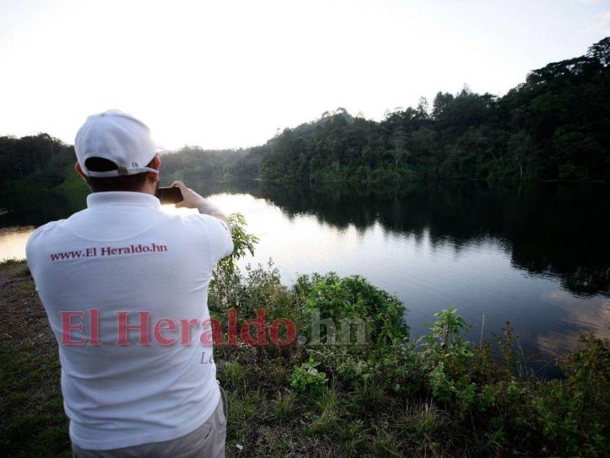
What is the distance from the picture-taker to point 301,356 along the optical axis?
4.04 m

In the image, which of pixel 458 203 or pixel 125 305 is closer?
pixel 125 305

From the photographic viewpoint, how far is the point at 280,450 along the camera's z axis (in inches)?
105

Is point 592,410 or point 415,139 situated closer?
point 592,410

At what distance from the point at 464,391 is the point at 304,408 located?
155cm

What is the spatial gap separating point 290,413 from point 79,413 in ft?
7.92

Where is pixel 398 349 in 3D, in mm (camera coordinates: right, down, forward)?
(1151, 1484, 3852)

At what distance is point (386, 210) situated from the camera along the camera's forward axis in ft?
109

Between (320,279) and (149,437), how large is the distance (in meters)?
7.45

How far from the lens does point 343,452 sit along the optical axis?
2608mm

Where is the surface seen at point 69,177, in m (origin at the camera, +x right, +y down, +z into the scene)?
(-53.80, -11.82, 71.43)

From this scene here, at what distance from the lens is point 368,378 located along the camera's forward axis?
337cm

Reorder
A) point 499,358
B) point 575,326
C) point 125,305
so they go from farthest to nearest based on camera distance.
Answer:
1. point 575,326
2. point 499,358
3. point 125,305

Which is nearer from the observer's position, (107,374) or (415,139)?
(107,374)

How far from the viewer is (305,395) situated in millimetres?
3297

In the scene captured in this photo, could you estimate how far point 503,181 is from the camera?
50.7m

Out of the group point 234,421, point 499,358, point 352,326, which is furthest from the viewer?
point 499,358

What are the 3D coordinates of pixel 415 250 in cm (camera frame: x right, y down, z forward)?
(653, 128, 1837)

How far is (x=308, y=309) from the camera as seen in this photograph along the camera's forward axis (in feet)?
16.8

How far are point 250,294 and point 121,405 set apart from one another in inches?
198

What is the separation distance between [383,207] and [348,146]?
132 ft

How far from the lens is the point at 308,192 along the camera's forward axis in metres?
56.4

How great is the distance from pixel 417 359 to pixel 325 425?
136cm
